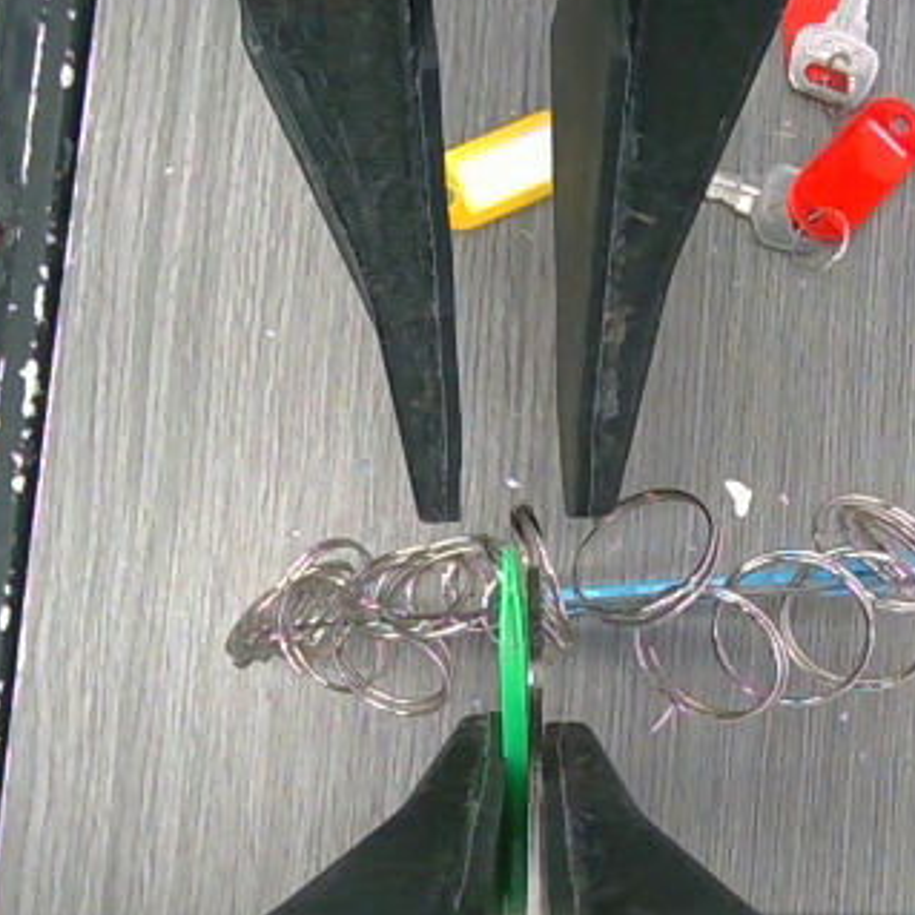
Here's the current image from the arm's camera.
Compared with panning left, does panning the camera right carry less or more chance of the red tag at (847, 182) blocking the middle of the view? more
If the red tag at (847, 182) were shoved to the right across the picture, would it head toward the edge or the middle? the edge
